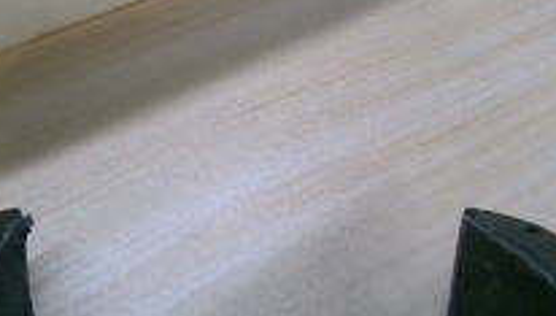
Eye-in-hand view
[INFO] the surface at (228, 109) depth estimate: 12.8cm.
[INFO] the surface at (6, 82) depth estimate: 11.6cm.
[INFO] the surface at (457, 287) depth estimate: 9.6cm.
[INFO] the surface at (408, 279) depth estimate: 11.9cm.
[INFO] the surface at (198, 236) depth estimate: 11.1cm.
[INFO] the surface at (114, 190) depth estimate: 11.1cm.
